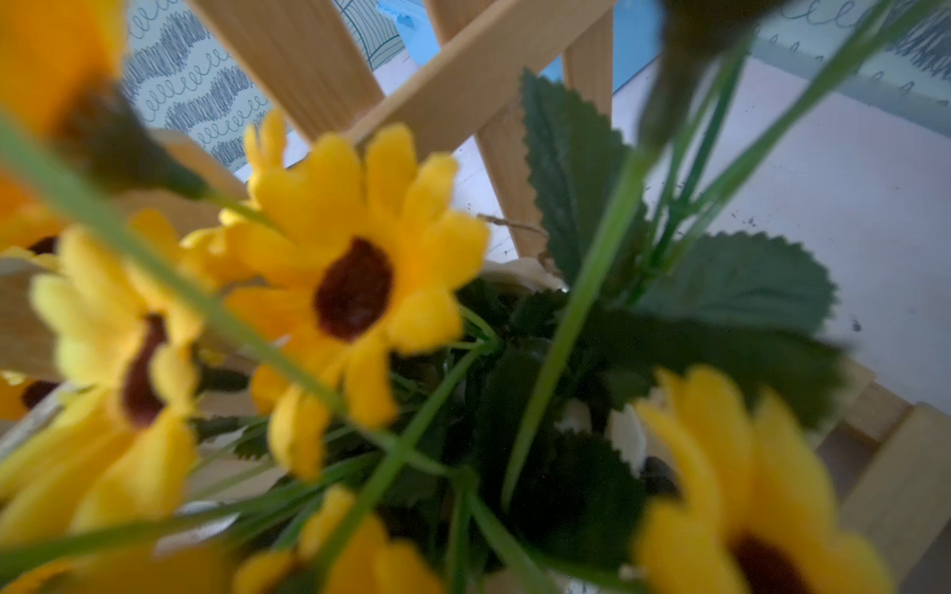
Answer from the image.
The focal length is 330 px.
Does the end effector need a leftward or rightward shift to align with the sunflower at <751, 535>? Return JSON.
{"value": "right"}

From where this photo was taken, how far away is the sunflower at <751, 535>? I need it in centimeters. Return JSON.
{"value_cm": 6.1}

